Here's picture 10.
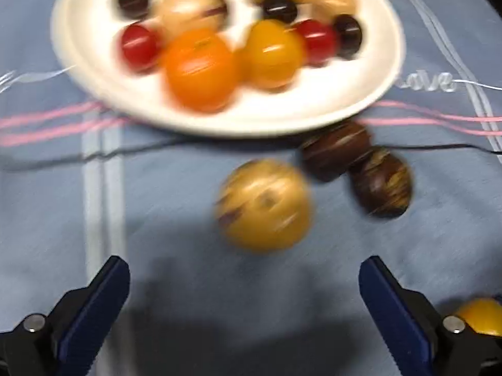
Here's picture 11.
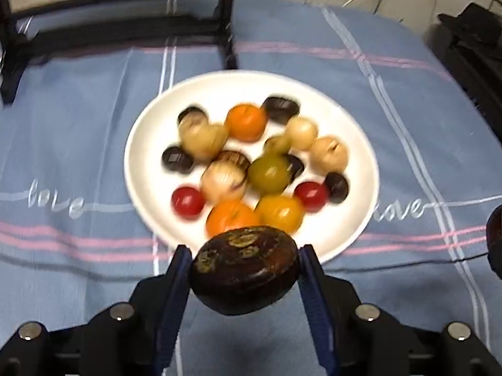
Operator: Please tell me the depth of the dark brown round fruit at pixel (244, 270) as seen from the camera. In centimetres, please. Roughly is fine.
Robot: Roughly 10 cm from the viewpoint.
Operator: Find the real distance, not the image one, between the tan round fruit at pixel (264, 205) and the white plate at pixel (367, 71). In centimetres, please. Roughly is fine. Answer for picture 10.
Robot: That's roughly 13 cm.
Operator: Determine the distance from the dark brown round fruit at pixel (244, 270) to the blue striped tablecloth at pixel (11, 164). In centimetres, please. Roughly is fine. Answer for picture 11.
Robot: The distance is about 33 cm.
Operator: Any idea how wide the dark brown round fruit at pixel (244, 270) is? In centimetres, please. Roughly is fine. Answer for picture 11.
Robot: My estimate is 4 cm.
